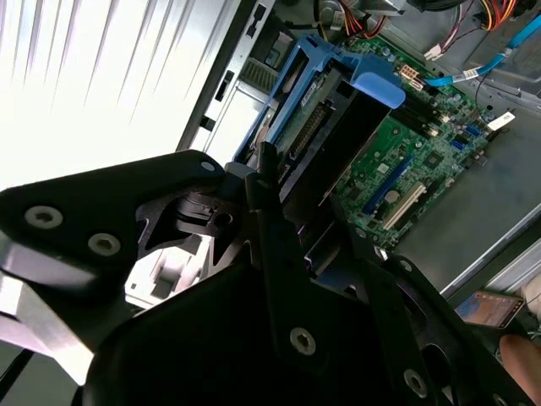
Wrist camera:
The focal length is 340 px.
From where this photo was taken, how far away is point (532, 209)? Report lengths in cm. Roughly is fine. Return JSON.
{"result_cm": 36}
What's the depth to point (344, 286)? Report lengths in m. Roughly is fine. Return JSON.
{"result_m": 0.11}
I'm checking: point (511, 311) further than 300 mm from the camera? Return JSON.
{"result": true}
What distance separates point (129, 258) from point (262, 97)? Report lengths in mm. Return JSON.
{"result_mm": 243}
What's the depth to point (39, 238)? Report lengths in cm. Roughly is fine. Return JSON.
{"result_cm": 6}
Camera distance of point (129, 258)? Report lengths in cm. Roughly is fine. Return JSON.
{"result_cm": 7}
